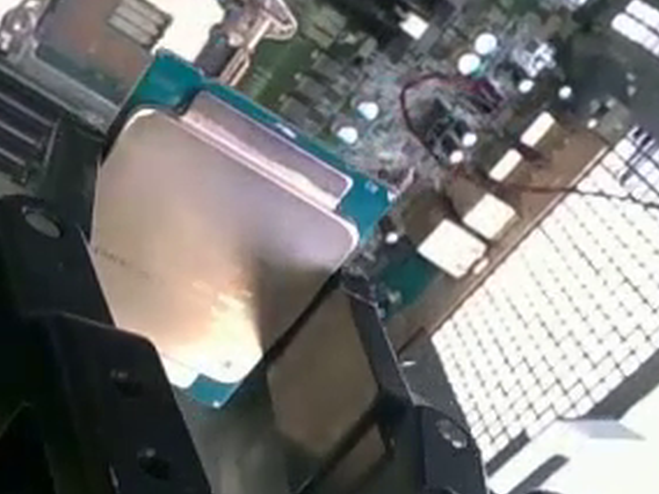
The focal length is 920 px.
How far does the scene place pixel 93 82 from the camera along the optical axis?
344 mm

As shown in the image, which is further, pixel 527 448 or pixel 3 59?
pixel 3 59

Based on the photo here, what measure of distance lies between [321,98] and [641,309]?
0.462 ft

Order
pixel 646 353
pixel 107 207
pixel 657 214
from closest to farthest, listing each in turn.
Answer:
pixel 107 207 < pixel 646 353 < pixel 657 214

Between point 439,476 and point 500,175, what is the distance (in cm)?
27.5

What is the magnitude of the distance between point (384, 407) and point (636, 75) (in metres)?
0.244

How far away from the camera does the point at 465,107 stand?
37.3cm

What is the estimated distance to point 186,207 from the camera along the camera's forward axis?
0.457 feet

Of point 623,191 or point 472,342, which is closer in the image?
point 623,191

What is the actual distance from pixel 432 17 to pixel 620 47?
0.217 ft

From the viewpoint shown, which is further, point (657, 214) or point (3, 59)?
point (3, 59)

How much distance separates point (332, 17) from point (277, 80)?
0.102ft

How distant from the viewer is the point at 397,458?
0.117 m

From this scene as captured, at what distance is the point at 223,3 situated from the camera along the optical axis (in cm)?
33.7

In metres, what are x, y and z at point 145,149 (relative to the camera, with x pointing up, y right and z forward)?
(0.014, -0.027, 0.134)

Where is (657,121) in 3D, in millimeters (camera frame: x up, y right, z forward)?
(42, 110, 335)

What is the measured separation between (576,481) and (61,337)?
245 mm

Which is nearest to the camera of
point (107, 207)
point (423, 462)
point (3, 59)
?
point (423, 462)

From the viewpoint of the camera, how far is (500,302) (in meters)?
0.355

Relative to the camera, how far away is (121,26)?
334mm

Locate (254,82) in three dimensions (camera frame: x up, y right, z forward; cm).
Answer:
(6.3, -3.0, 35.6)

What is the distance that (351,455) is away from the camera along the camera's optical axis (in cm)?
13.0

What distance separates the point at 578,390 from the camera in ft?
0.972
